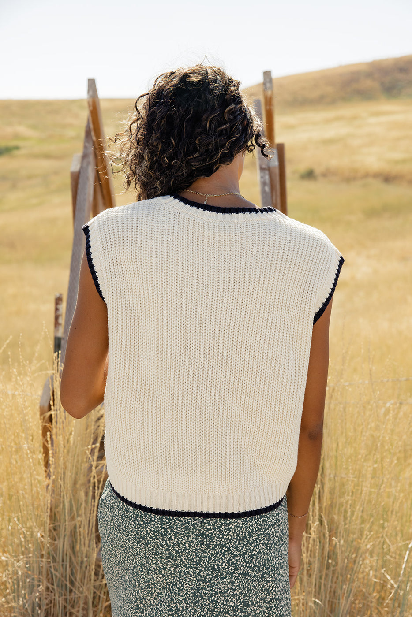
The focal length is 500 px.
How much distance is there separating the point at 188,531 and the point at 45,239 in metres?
19.5

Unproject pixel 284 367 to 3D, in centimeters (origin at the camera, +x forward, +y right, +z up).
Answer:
(103, 16, -12)

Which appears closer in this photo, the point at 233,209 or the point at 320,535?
the point at 233,209

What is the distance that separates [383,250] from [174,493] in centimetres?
1733

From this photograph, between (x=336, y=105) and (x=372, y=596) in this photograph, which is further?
(x=336, y=105)

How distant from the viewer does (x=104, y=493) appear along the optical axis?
1.19 meters

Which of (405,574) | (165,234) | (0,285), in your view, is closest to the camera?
(165,234)

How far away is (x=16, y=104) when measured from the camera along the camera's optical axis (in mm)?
44469

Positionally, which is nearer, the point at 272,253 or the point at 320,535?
the point at 272,253

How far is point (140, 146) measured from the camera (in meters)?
1.09

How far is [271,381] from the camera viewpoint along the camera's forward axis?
1027 millimetres

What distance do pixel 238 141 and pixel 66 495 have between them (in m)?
1.61

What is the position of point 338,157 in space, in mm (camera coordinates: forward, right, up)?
(28109, 7379, 8463)

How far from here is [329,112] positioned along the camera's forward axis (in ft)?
134

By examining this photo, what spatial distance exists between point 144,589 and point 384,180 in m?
26.9

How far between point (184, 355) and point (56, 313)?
2.33 m

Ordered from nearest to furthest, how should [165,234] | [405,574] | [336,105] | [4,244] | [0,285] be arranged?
1. [165,234]
2. [405,574]
3. [0,285]
4. [4,244]
5. [336,105]

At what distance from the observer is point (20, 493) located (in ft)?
6.86

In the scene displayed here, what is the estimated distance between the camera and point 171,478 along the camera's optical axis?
3.42ft

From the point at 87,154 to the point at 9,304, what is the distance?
10.6 m

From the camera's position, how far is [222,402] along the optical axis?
1.01m

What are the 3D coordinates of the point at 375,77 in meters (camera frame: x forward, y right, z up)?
(49.34, 16.63, 22.68)

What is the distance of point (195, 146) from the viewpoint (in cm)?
102
